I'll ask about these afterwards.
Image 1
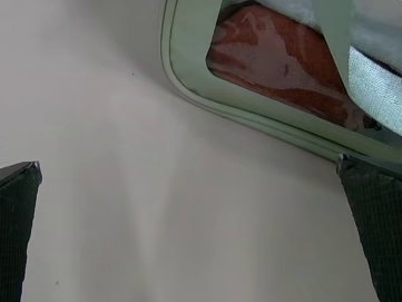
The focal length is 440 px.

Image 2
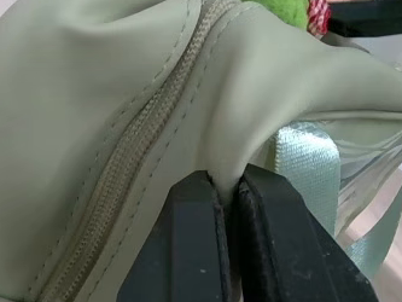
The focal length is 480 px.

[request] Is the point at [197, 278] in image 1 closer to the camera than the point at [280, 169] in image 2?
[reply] Nope.
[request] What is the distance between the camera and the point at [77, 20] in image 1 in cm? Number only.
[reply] 26.2
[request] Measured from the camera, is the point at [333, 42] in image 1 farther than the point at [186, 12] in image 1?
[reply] Nope.
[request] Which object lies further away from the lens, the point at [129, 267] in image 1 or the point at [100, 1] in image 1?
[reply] point at [100, 1] in image 1
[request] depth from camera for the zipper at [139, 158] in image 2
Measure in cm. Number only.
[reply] 11.1
